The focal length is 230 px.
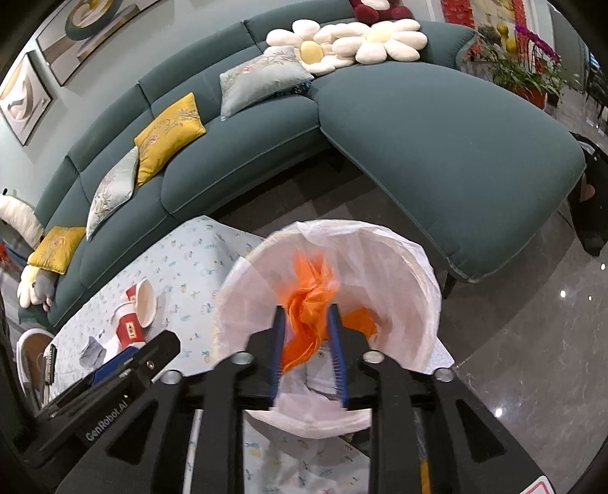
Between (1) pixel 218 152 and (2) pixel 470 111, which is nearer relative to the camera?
(2) pixel 470 111

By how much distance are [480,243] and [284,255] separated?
0.334m

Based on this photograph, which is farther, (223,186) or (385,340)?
(223,186)

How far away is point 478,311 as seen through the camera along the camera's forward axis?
1.825 feet

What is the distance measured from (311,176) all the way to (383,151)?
2.154ft

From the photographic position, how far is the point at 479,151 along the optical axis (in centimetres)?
36.8

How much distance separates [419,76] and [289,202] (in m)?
0.795

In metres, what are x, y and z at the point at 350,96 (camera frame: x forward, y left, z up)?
(0.648, -0.149, 0.532)

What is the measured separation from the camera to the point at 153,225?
2.675 ft

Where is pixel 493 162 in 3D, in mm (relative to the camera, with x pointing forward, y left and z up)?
(346, -392, 194)

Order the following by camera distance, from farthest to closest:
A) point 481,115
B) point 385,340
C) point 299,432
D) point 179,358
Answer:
point 481,115 → point 385,340 → point 179,358 → point 299,432

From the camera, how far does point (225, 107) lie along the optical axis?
2.811ft

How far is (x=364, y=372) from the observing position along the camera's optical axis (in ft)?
0.245

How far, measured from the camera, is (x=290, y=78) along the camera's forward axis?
762 millimetres

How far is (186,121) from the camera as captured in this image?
85.0 centimetres

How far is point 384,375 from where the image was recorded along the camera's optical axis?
0.223 feet

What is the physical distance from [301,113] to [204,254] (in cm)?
66.3
